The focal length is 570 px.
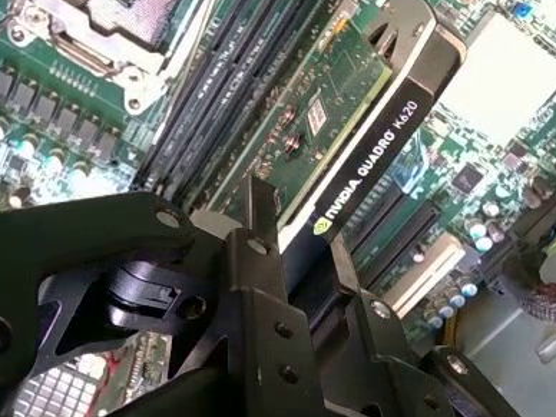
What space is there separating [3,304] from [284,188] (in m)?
0.084

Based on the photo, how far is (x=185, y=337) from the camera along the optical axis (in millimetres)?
112

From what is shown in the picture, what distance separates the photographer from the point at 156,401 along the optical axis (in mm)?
74

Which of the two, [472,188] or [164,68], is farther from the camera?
[472,188]

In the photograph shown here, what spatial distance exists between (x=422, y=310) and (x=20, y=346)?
10.82 inches

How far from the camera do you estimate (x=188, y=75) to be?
254mm

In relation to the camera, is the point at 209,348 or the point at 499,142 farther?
the point at 499,142

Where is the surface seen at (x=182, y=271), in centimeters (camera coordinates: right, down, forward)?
(-1.9, 1.2, 10.9)

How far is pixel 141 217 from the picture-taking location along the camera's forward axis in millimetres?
105

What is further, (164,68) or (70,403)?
(70,403)

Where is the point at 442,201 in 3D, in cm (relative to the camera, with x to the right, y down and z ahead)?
(8.2, -0.3, 28.6)

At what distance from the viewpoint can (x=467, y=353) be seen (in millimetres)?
300

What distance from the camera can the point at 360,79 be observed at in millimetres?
133

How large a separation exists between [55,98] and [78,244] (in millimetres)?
189

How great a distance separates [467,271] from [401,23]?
197 millimetres

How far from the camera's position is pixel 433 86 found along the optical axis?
121mm

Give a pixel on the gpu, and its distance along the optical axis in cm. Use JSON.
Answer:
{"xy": [357, 132], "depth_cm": 12.3}

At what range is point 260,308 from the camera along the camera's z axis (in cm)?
9.3
